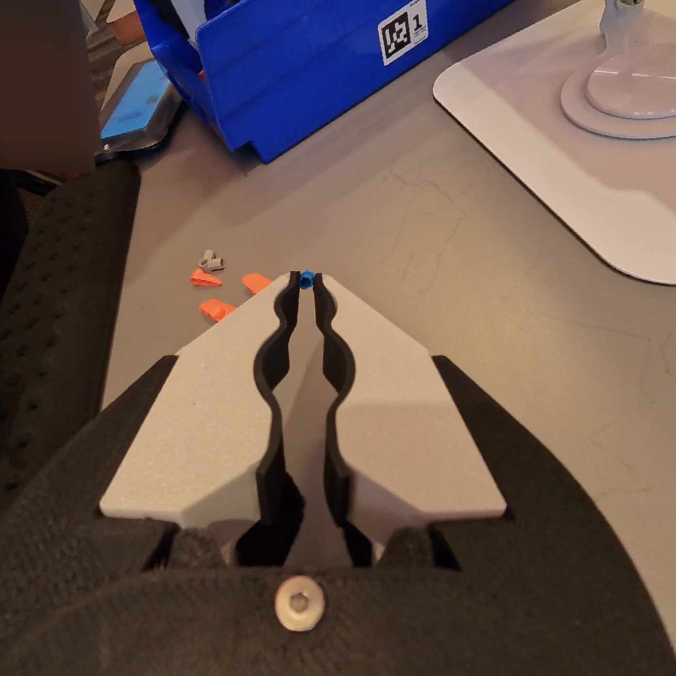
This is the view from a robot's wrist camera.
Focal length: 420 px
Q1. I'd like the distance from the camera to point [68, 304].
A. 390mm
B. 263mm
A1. B

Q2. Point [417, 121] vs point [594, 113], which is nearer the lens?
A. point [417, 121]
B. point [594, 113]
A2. B

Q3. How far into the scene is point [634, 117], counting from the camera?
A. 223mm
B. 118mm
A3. A

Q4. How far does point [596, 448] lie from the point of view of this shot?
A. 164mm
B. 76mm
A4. A

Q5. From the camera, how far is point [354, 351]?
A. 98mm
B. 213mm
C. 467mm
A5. A

